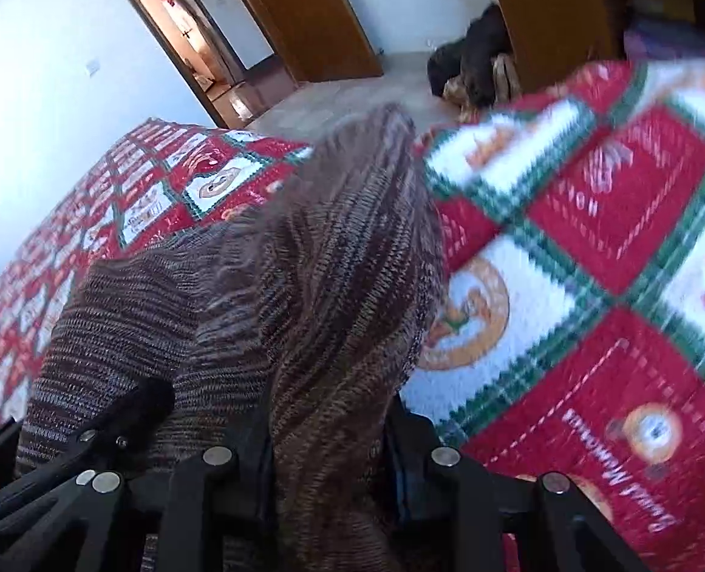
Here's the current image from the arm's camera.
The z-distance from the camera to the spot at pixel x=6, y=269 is 995 mm.
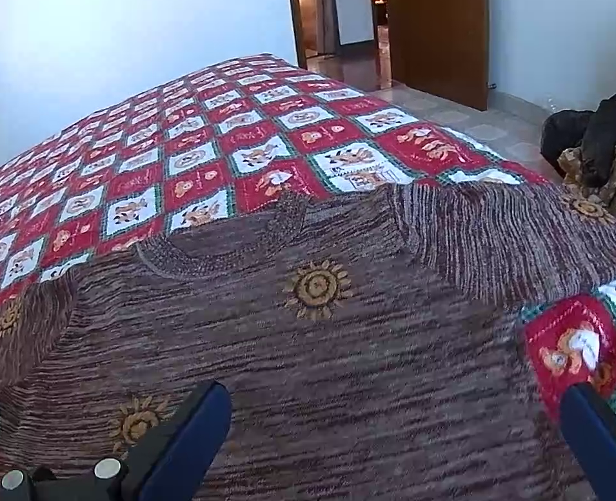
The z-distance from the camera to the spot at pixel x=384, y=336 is 248 mm.
